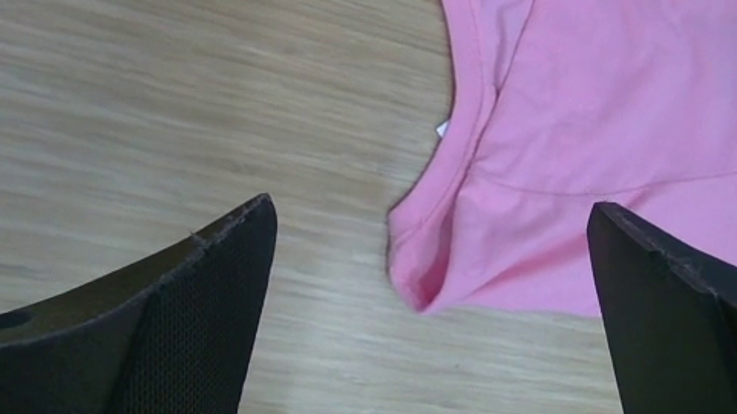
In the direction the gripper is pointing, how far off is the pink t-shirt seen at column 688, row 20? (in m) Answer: About 0.226 m
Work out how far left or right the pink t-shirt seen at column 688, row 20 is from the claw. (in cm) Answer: Right: 16.1 cm
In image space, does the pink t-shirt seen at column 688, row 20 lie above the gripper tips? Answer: Yes
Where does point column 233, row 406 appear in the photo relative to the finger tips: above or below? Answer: Below
